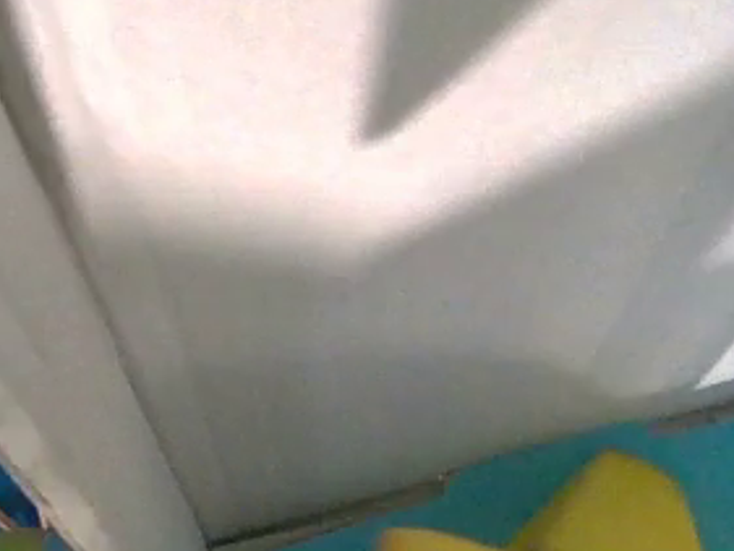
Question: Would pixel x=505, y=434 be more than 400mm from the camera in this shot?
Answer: no

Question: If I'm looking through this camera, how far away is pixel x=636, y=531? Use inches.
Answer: 7.2

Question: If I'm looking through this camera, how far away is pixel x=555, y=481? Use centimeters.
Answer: 19.6

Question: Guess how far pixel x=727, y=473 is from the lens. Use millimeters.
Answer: 199

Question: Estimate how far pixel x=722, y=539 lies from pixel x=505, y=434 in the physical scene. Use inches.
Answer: 1.8

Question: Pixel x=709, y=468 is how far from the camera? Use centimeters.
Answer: 19.8

